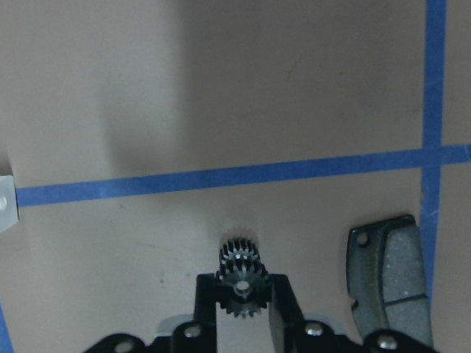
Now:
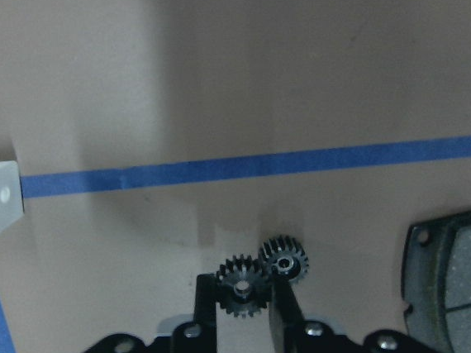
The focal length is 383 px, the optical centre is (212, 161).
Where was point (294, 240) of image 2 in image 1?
[249, 241]
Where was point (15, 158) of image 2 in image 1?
[11, 173]
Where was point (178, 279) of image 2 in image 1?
[150, 276]
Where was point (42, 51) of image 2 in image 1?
[34, 86]
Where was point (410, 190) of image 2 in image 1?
[348, 198]
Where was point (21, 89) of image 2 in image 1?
[16, 116]
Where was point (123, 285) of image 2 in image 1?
[103, 282]
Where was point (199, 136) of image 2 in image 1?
[165, 154]
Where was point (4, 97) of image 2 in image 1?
[3, 123]
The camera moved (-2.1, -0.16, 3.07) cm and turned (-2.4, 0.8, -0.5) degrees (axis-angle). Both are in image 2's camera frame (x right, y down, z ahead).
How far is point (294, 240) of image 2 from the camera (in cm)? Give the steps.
Same point in image 1: (249, 241)
Lens distortion: small
Corrected for the turn = (249, 241) rotated by (2.4, -0.8, 0.5) degrees = (243, 225)
Parallax in x = 243 − 294 = -51 px
Pixels from centre = 243 − 212 = 31 px
Depth = (focal length × move right − pixels from centre × move ahead) / parallax = (383 × (-2.1) − 31 × 3.07) / (-51) = (-804.3 − 95.17) / (-51) = -899.47 / (-51) = 17.6 cm
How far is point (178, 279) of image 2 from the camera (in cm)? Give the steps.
Same point in image 1: (150, 276)
Lens distortion: small
Corrected for the turn = (150, 276) rotated by (2.4, -0.8, 0.5) degrees = (144, 258)
Parallax in x = 144 − 178 = -34 px
Pixels from centre = 144 − 212 = -68 px
Depth = (focal length × move right − pixels from centre × move ahead) / parallax = (383 × (-2.1) − (-68) × 3.07) / (-34) = (-804.3 − (-208.76)) / (-34) = -595.54 / (-34) = 17.5 cm
